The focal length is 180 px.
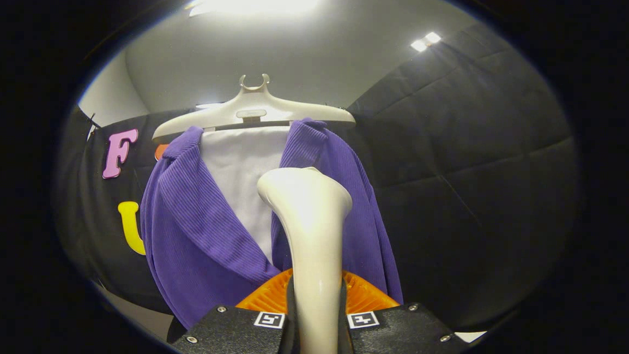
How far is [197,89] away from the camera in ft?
6.665

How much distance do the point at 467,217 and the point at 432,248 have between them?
0.185 meters

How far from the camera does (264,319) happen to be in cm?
5.4

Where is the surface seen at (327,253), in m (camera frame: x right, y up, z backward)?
(0.009, -0.060, -0.111)

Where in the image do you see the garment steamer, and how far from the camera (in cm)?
(309,232), 11.9 cm

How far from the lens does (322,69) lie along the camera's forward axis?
2.268 metres

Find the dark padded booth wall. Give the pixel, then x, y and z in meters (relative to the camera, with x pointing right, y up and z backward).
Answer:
(454, 151), at (0.441, 0.105, -0.435)

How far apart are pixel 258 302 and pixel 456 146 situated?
24.81 inches

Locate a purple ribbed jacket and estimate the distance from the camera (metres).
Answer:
(192, 227), 0.150 metres

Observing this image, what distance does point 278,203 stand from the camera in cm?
14.1

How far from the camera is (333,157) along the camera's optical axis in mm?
257

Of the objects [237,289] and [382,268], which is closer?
[237,289]

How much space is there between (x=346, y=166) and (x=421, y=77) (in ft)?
2.180

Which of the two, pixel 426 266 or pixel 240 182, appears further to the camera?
pixel 426 266

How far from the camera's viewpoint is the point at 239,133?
23.9cm

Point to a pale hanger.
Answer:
(251, 109)

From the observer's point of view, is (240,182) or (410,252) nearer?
(240,182)

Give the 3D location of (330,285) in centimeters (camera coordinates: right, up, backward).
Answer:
(1.0, -8.0, -9.6)

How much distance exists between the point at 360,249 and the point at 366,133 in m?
0.799

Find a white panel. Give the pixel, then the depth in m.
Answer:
(241, 173), 0.224 m

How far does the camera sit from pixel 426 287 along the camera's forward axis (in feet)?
1.448

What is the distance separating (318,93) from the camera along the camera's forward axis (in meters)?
2.896
